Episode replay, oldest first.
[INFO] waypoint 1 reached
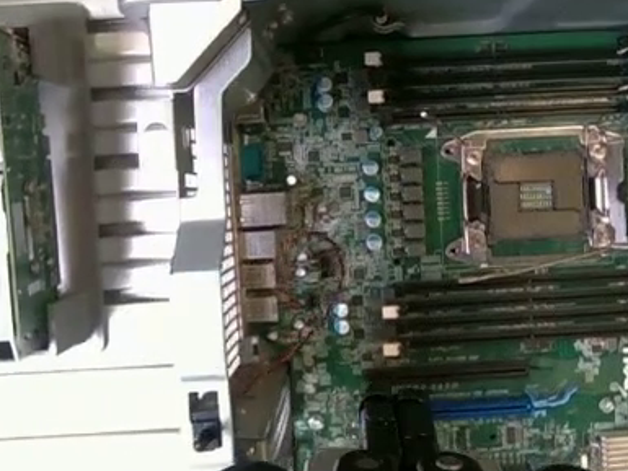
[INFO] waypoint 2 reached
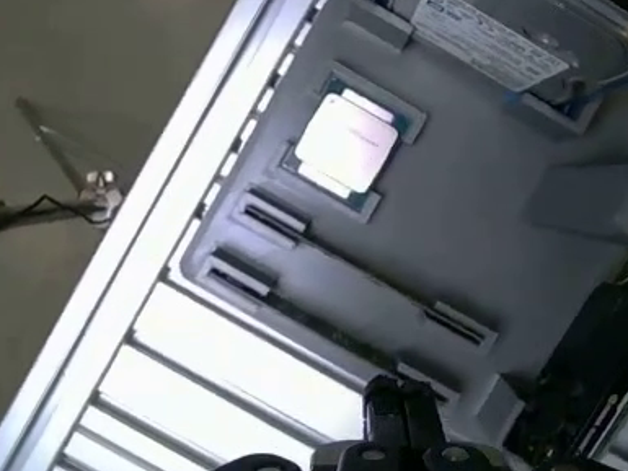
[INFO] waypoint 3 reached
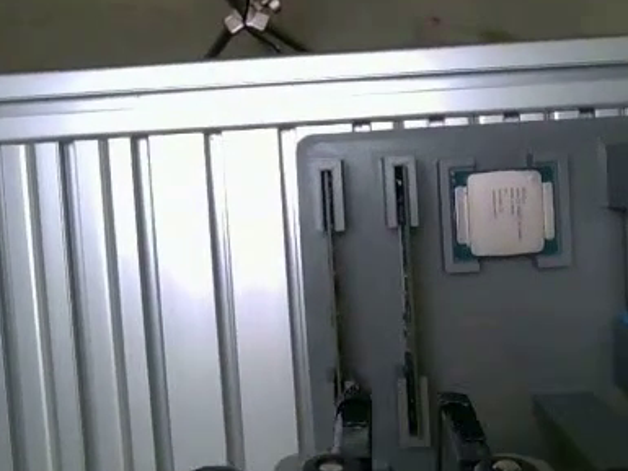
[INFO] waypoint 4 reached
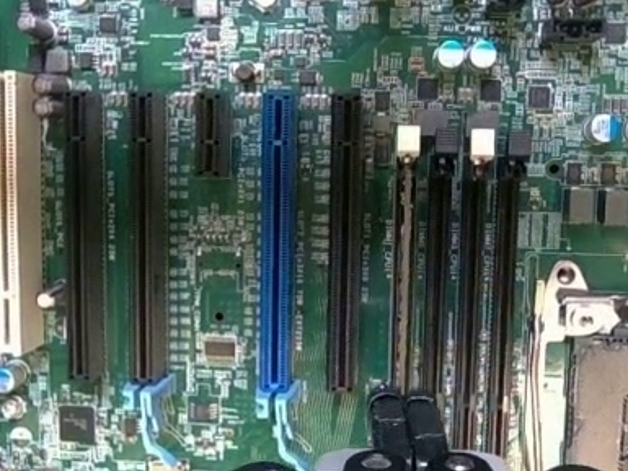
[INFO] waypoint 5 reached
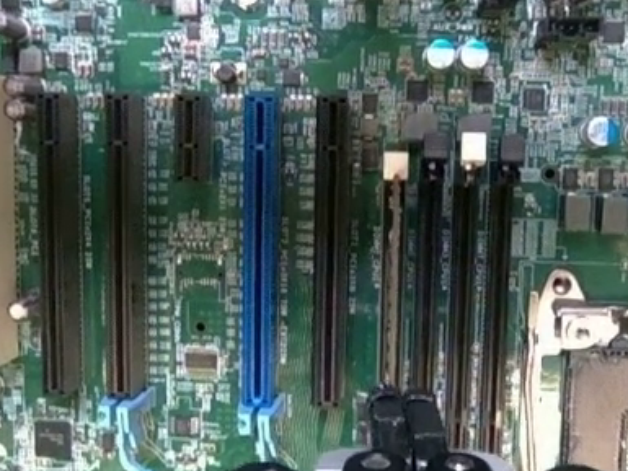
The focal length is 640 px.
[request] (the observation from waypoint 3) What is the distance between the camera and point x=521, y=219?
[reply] About 313 mm
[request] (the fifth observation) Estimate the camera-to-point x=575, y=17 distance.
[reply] About 168 mm
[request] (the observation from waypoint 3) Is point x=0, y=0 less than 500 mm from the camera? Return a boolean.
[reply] False
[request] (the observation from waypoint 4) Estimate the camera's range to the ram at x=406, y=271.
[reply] About 197 mm
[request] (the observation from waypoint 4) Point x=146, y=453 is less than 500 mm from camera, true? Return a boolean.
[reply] True
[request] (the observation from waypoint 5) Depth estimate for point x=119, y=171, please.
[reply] About 188 mm
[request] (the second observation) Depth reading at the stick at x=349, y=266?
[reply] About 318 mm
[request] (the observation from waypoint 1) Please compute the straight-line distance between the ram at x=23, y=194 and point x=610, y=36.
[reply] About 321 mm
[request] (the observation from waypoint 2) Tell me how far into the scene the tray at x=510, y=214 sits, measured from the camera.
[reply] About 329 mm
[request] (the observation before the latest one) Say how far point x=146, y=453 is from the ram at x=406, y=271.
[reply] About 105 mm
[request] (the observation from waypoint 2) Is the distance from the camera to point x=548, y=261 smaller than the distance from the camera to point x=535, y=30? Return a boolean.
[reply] False
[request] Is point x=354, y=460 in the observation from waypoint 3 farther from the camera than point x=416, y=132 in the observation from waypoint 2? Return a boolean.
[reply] False
